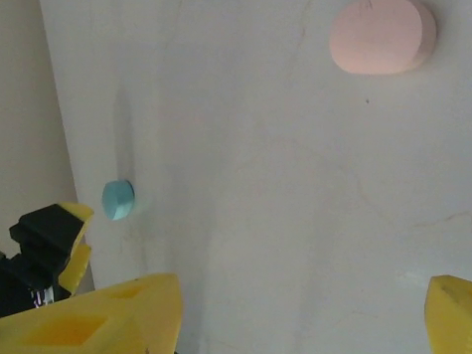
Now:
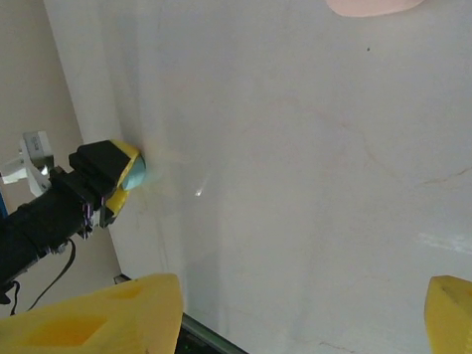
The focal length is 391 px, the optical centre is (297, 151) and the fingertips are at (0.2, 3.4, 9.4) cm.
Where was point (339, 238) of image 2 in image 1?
[329, 274]
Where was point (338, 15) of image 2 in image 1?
[343, 70]
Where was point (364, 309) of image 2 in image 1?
[349, 344]
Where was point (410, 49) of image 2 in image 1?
[406, 104]
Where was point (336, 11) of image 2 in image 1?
[341, 67]
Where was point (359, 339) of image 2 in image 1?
out of view
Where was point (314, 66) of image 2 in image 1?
[315, 111]
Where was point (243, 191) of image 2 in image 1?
[236, 224]
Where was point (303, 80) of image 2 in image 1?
[304, 123]
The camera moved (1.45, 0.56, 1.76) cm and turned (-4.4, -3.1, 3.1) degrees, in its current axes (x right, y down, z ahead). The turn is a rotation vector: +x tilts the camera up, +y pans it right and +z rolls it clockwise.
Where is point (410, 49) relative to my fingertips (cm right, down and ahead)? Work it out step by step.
Match in image 1: (406, 104)
Lens distortion: small
Corrected for the turn = (406, 104) rotated by (4.4, 3.1, -3.1) degrees = (427, 66)
Disparity in x = 427 - 410 = 17 px
Pixels from centre = 427 - 297 = 130 px
Depth = (focal length * move right - pixels from centre * move ahead) / disparity = (391 * 1.45 - 130 * 1.76) / 17 = (566.95 - 228.8) / 17 = 338.15 / 17 = 19.9 cm
Right of the camera = (x - centre x) * depth / focal length = (410 - 297) * 19.9 / 391 = 5.8 cm
Down from the camera = (y - centre y) * depth / focal length = (49 - 151) * 19.9 / 391 = -5.2 cm
From the fingertips = (right, down, depth) - fingertips = (5.8, -5.2, 19.9) - (0.2, 3.4, 9.4) = (5.6, -8.6, 10.5) cm
Between the fingers? no
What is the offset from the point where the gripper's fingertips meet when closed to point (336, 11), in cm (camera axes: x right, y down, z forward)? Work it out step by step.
Match in image 1: (341, 67)
Lens distortion: small
Corrected for the turn = (341, 67) rotated by (4.4, 3.1, -3.1) degrees = (358, 31)
Disparity in x = 358 - 336 = 22 px
Pixels from centre = 358 - 297 = 61 px
Depth = (focal length * move right - pixels from centre * move ahead) / disparity = (391 * 1.45 - 61 * 1.76) / 22 = (566.95 - 107.36) / 22 = 459.59 / 22 = 20.9 cm
Right of the camera = (x - centre x) * depth / focal length = (336 - 297) * 20.9 / 391 = 2.1 cm
Down from the camera = (y - centre y) * depth / focal length = (11 - 151) * 20.9 / 391 = -7.5 cm
From the fingertips = (right, down, depth) - fingertips = (2.1, -7.5, 20.9) - (0.2, 3.4, 9.4) = (1.9, -10.9, 11.5) cm
Between the fingers? no
